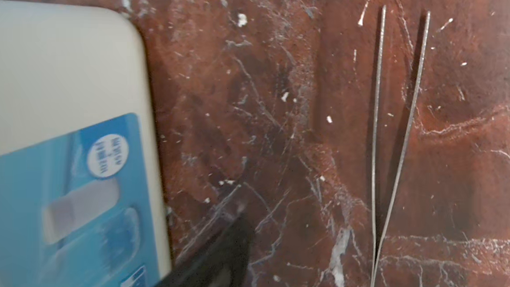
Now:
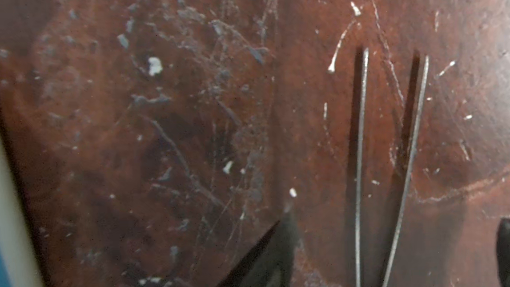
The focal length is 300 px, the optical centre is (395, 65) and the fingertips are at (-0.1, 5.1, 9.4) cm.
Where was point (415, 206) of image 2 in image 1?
[421, 136]
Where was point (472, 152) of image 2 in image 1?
[467, 93]
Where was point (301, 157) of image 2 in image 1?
[336, 91]
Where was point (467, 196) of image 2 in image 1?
[463, 130]
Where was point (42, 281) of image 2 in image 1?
[160, 174]
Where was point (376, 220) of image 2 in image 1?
[390, 146]
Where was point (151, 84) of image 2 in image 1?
[239, 32]
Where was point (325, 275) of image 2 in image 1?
[350, 190]
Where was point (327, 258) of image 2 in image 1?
[352, 176]
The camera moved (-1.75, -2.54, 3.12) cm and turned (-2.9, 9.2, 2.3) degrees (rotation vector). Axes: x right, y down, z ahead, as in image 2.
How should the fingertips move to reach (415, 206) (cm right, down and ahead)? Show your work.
Same point in image 1: (421, 136)
Lens distortion: small
Corrected for the turn = (421, 136) rotated by (2.9, -9.2, -2.3) degrees = (375, 120)
Parallax in y = 120 - 206 = -86 px
Pixels from centre = 120 - 65 = 55 px
Depth = (focal length * move down - pixels from centre * move ahead) / parallax = (300 * (-2.54) - 55 * 3.12) / (-86) = (-762 - 171.6) / (-86) = -933.6 / (-86) = 10.9 cm
Right of the camera ~ 0.7 cm
Down from the camera ~ 4.8 cm
From the fingertips = (right, down, depth) - fingertips = (0.7, 4.8, 10.9) - (-0.1, 5.1, 9.4) = (0.8, -0.3, 1.5) cm
If I closed now, would that point be between the fingertips? maybe
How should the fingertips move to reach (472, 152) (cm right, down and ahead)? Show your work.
Same point in image 1: (467, 93)
Lens distortion: small
Corrected for the turn = (467, 93) rotated by (2.9, -9.2, -2.3) degrees = (418, 75)
Parallax in y = 75 - 152 = -77 px
Pixels from centre = 75 - 65 = 10 px
Depth = (focal length * move down - pixels from centre * move ahead) / parallax = (300 * (-2.54) - 10 * 3.12) / (-77) = (-762 - 31.2) / (-77) = -793.2 / (-77) = 10.3 cm
Right of the camera ~ 2.7 cm
Down from the camera ~ 2.8 cm
From the fingertips = (right, down, depth) - fingertips = (2.7, 2.8, 10.3) - (-0.1, 5.1, 9.4) = (2.8, -2.3, 0.9) cm
If I closed now, would that point be between the fingertips? no
